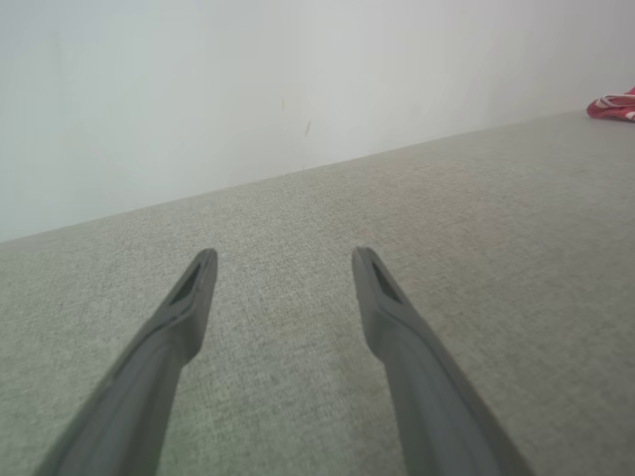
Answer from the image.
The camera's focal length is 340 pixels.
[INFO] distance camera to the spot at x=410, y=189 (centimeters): 23.6
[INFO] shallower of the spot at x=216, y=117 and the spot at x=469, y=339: spot at x=469, y=339
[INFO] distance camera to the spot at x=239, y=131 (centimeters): 43.4
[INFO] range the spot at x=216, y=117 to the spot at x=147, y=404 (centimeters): 40.8
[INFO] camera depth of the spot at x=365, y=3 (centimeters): 43.7
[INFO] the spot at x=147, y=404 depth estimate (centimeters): 6.1
